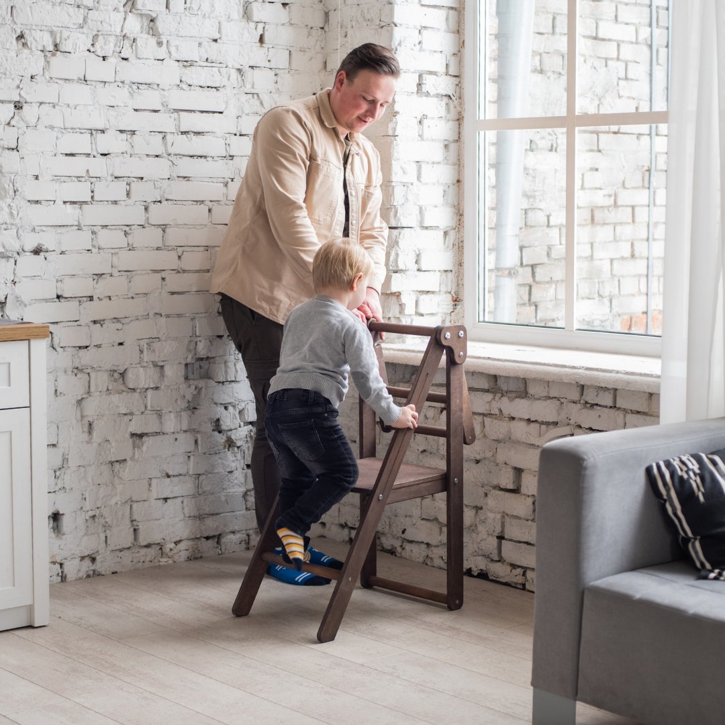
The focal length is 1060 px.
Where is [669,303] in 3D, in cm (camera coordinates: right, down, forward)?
(81, -16, 281)

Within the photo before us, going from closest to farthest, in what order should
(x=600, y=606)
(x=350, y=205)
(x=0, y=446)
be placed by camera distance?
(x=600, y=606) < (x=0, y=446) < (x=350, y=205)

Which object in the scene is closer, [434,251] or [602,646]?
[602,646]

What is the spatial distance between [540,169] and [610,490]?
5.43ft

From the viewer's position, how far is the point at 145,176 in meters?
3.57

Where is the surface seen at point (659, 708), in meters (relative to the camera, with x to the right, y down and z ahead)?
(0.59, 0.69, 2.13)

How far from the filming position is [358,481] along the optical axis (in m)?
3.12

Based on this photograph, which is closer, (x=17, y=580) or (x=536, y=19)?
(x=17, y=580)

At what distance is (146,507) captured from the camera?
12.0ft

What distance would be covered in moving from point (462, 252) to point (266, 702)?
76.5 inches

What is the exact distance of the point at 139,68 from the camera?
3.52 m

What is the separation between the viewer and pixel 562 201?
359 centimetres

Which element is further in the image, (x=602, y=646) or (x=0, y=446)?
(x=0, y=446)

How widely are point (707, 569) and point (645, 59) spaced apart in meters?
1.76

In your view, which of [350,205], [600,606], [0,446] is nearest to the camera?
[600,606]

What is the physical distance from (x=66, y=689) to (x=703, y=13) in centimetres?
230

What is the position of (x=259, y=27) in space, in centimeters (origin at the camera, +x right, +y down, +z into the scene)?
(-37, -119, 379)

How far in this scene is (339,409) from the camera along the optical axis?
401cm

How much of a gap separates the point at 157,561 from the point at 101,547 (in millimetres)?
220

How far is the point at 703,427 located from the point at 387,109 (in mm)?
1758

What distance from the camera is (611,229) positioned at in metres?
3.46

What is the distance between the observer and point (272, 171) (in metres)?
3.28

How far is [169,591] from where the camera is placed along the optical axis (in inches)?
134
